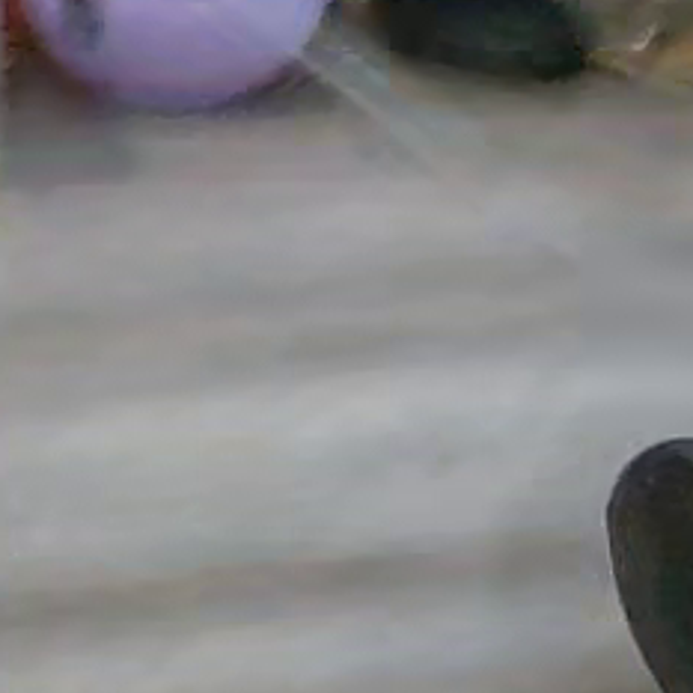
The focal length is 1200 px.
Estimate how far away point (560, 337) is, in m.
0.34
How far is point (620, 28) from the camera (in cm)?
63.9
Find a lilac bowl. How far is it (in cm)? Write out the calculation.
Position in the image: (176, 13)
Opposite edges: (28, 13), (322, 13)
Apparent size = 322 - 28 = 294 px
True size ≈ 12.3 cm
Depth = focal length * true size / apparent size = 1200 * 12.3 / 294 = 50.2 cm
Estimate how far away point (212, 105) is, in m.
0.51
